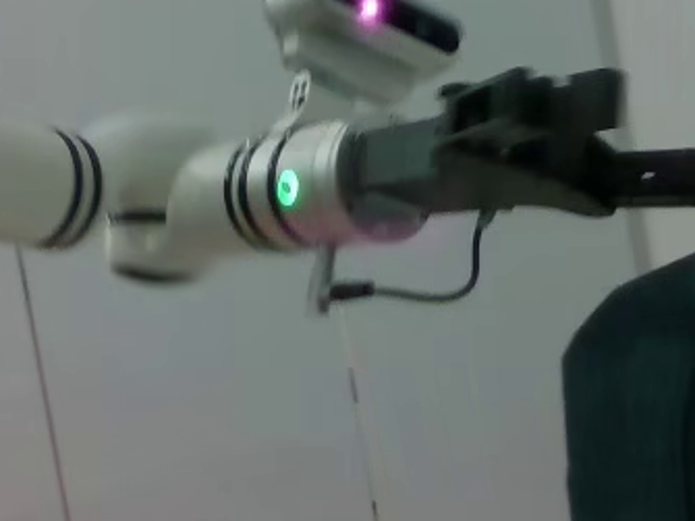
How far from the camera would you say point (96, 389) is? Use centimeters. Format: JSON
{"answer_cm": 152.1}

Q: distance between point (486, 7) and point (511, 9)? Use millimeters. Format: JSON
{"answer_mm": 30}

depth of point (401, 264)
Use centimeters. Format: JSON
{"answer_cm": 150.5}

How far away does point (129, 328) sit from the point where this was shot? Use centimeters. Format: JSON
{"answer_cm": 151.4}

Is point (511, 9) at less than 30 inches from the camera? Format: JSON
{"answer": false}

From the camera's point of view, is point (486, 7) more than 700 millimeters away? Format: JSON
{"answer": true}

